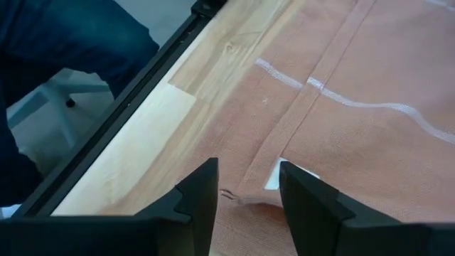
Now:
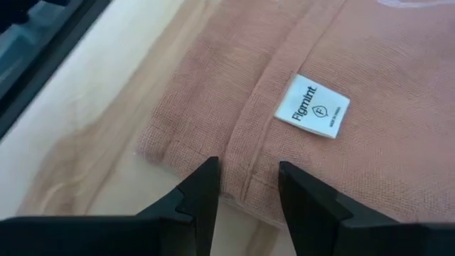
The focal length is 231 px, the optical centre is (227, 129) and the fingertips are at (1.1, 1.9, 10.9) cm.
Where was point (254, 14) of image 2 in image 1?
[249, 111]
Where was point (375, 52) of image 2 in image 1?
[336, 143]
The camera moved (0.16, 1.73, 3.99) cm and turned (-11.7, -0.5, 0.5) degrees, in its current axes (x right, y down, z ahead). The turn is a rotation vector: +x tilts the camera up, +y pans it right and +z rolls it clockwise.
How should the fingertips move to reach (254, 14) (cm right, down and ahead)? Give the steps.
Same point in image 1: (249, 111)
Lens distortion: small
Corrected for the turn = (249, 111) rotated by (11.7, 0.5, -0.5) degrees = (252, 62)
Parallax in y = 62 - 14 = 48 px
Pixels from centre = 62 - 129 = -67 px
Depth = (focal length · move down - pixels from centre · move ahead) / parallax = (231 · 1.73 - (-67) · 3.99) / 48 = (399.63 - (-267.33)) / 48 = 666.96 / 48 = 13.9 cm
Right of the camera = (x - centre x) · depth / focal length = (254 - 227) · 13.9 / 231 = 1.6 cm
Down from the camera = (y - centre y) · depth / focal length = (14 - 129) · 13.9 / 231 = -6.9 cm
Offset = (right, down, depth) - fingertips = (1.6, -6.9, 13.9) - (1.1, 1.9, 10.9) = (0.5, -8.8, 3.0) cm
If I closed now, would that point be between the fingertips? no
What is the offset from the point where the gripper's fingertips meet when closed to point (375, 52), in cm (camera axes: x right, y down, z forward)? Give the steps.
Same point in image 1: (336, 143)
Lens distortion: small
Corrected for the turn = (336, 143) rotated by (11.7, 0.5, -0.5) degrees = (339, 95)
Parallax in y = 95 - 52 = 43 px
Pixels from centre = 95 - 129 = -34 px
Depth = (focal length · move down - pixels from centre · move ahead) / parallax = (231 · 1.73 - (-34) · 3.99) / 43 = (399.63 - (-135.66)) / 43 = 535.29 / 43 = 12.4 cm
Right of the camera = (x - centre x) · depth / focal length = (375 - 227) · 12.4 / 231 = 7.9 cm
Down from the camera = (y - centre y) · depth / focal length = (52 - 129) · 12.4 / 231 = -4.1 cm
Offset = (right, down, depth) - fingertips = (7.9, -4.1, 12.4) - (1.1, 1.9, 10.9) = (6.8, -6.0, 1.5) cm
If I closed now, would that point be between the fingertips? no
